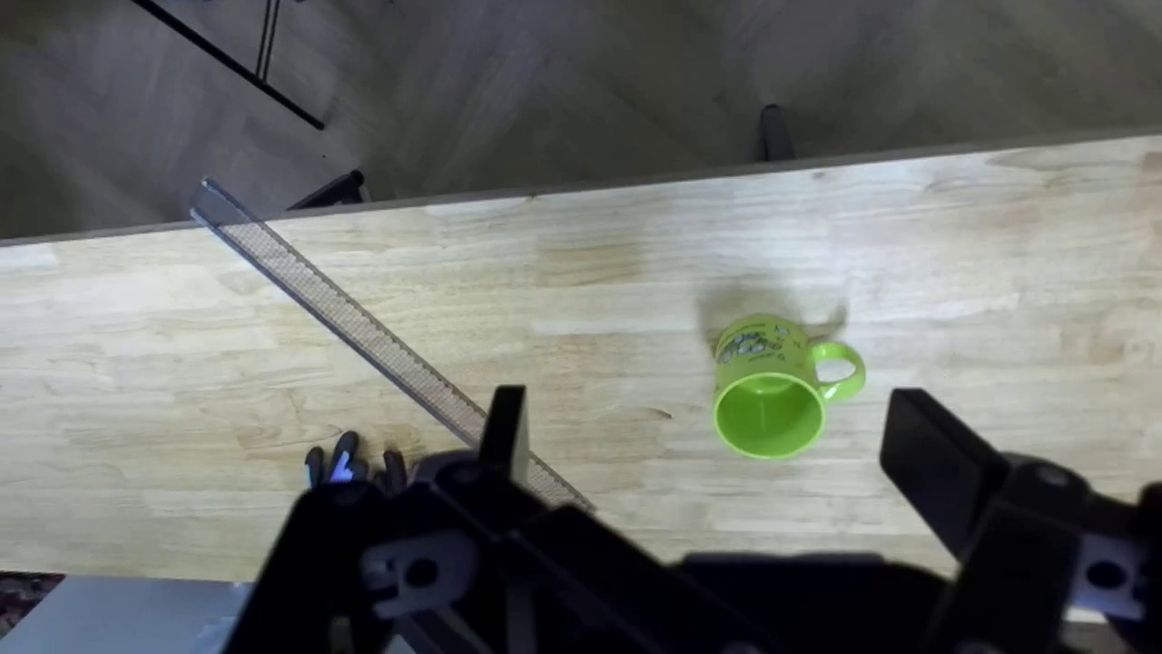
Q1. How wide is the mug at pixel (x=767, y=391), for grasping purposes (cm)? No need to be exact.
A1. It measures about 11 cm.

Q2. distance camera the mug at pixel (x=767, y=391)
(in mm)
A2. The mug at pixel (x=767, y=391) sits about 607 mm away.

